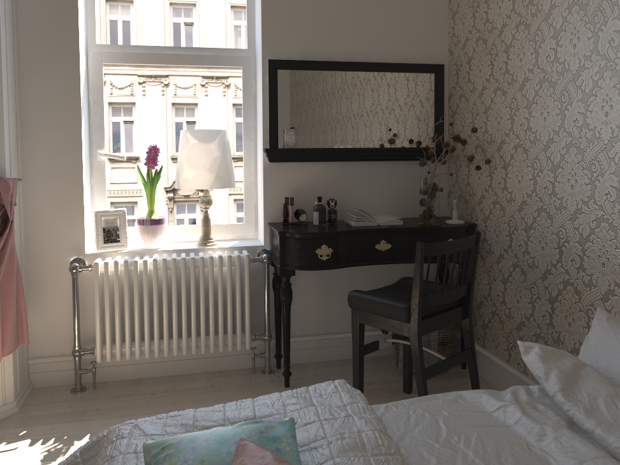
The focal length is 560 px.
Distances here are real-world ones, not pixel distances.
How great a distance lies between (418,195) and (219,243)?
3.85 ft

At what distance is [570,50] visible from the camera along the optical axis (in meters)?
2.26

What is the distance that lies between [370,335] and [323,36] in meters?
1.77

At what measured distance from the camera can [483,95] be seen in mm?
2941

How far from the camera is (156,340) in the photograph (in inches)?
117

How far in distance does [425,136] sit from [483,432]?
2.10 m

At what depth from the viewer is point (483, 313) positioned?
309 cm

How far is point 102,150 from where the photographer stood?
3.14 metres

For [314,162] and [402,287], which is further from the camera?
[314,162]

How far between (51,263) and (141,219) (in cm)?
51

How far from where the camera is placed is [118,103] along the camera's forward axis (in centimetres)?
315

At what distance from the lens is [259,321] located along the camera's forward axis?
10.7 feet

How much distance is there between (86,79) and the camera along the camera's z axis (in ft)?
9.98

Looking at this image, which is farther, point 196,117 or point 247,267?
point 196,117

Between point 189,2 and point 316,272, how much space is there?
175cm

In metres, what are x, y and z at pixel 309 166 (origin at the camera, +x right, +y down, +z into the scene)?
(-0.01, -0.38, 3.19)

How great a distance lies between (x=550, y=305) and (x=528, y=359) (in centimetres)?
86

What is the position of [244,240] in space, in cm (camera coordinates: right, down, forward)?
(-39, 5, 337)

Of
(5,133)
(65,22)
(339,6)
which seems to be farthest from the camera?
(339,6)

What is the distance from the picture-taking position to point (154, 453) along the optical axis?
4.09 ft

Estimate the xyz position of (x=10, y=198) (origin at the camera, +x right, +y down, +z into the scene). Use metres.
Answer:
(-1.37, -0.16, 2.58)

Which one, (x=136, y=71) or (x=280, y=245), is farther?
(x=136, y=71)

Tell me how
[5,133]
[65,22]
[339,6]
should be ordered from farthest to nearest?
[339,6] → [65,22] → [5,133]
